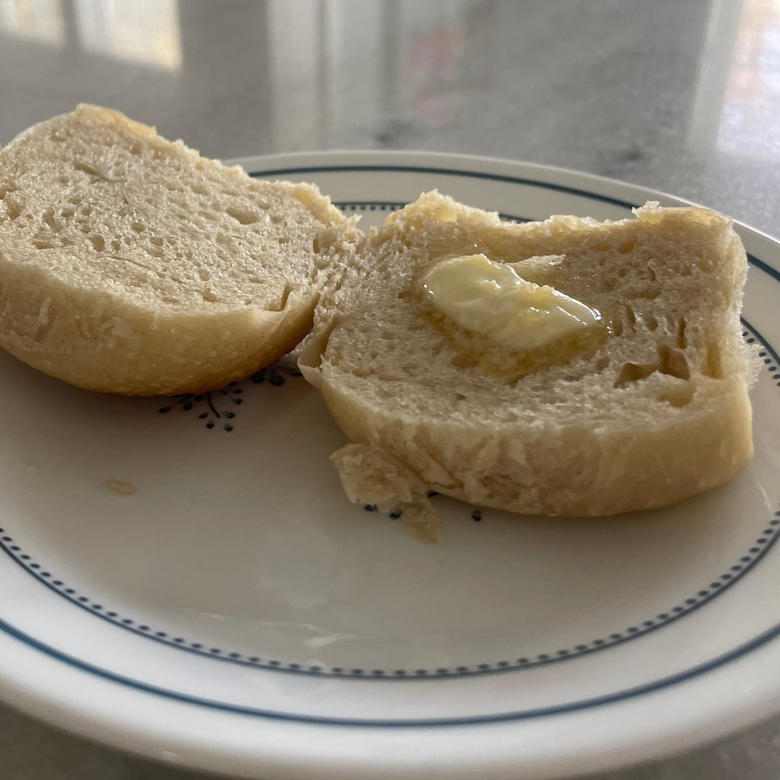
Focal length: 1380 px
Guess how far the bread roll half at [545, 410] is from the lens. Roughly 21 centimeters
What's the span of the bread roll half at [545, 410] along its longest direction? Roughly 7 centimeters
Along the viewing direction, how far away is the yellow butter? Roughly 22 centimeters
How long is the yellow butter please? Roughly 3 centimeters
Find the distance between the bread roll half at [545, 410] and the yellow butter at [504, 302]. Roughly 2 centimeters
